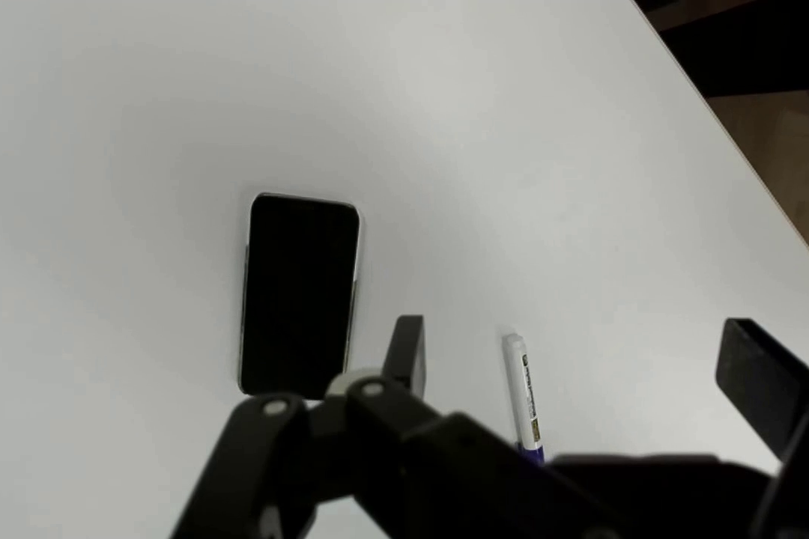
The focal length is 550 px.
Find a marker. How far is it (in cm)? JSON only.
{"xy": [514, 349], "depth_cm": 41.8}
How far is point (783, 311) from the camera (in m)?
0.45
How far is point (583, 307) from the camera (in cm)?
42.6
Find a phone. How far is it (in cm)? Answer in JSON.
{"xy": [305, 229], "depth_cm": 37.4}
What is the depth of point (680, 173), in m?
0.41
